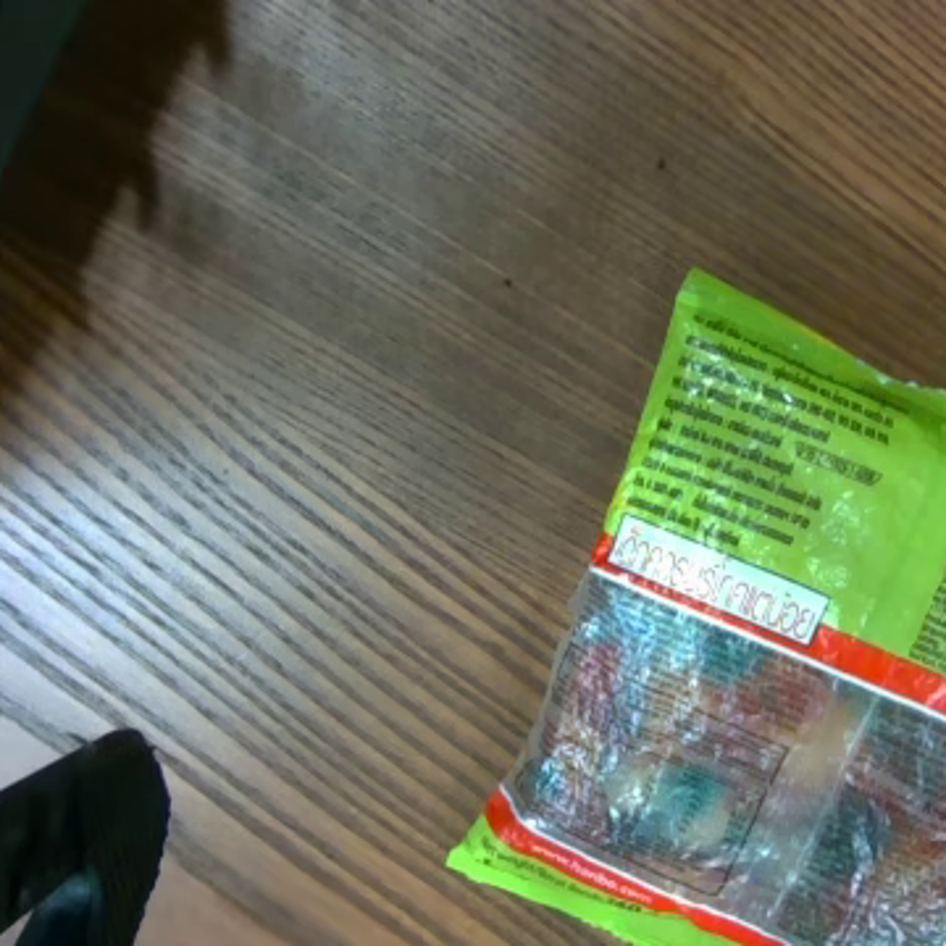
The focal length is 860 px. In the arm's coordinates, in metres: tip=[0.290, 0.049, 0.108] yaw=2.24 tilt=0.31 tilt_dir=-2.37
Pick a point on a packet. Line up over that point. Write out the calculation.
Packet: at (897, 579)
Where the gripper would land: (605, 555)
Offset right in the image ≈ 0.065 m
Offset up in the image ≈ -0.002 m
Image right, in the arm's axes = (cos(yaw), sin(yaw)) = (cos(2.24), sin(2.24)) = (-0.620, 0.784)
Image up, in the arm's axes = (-sin(yaw), cos(yaw)) = (-0.784, -0.620)
Move = offset right × image right + offset up × image up = 0.065 × (-0.620, 0.784) + (-0.002) × (-0.784, -0.620) = (-0.039, 0.052) m
Target = tip + move = (0.290, 0.049) + (-0.039, 0.052) = (0.251, 0.101) m
Distance to move = √((-0.039)² + 0.052²) = 0.065 m
Lined up before moving (within 0.02 m)? 0.065 ≥ 0.02, so no
